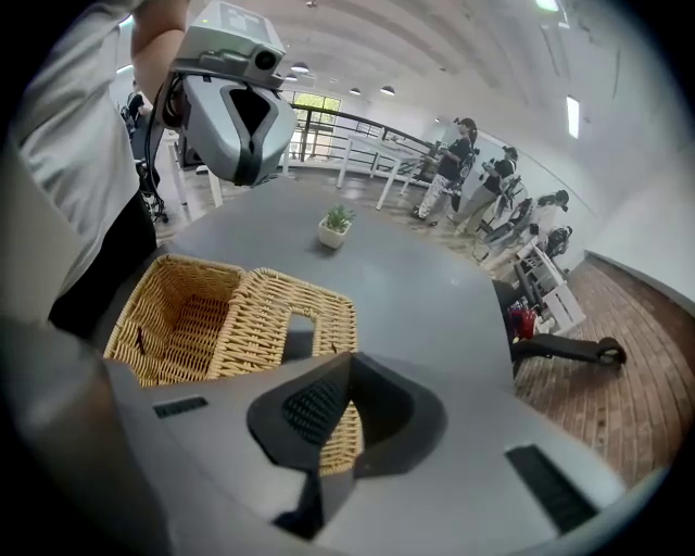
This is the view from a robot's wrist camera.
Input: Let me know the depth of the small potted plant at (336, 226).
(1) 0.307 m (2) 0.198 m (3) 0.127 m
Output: 1
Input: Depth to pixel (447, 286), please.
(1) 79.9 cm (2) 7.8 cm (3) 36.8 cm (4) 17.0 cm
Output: 3
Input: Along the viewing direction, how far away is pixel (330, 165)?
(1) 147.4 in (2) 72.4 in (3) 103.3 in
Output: 3
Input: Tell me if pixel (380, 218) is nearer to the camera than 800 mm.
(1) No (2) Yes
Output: 2
